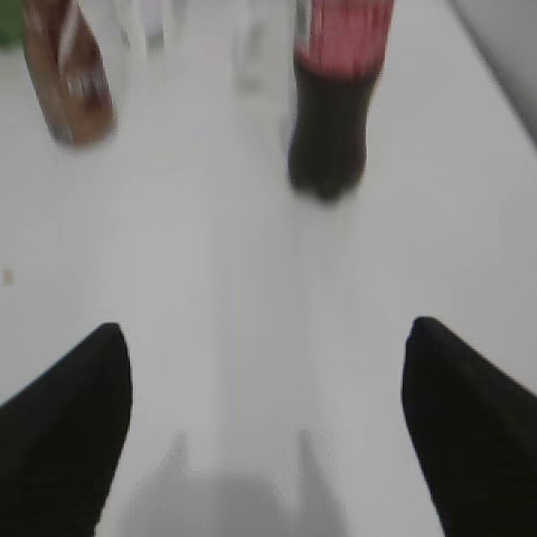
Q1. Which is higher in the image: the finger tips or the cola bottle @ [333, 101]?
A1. the cola bottle @ [333, 101]

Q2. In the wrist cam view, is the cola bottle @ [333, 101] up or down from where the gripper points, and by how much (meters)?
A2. up by 0.012

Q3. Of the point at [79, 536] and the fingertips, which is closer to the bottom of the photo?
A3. the point at [79, 536]

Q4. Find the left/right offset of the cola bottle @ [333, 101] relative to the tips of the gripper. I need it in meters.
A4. right by 0.047

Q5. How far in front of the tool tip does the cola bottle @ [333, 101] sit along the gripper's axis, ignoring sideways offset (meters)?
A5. 0.267

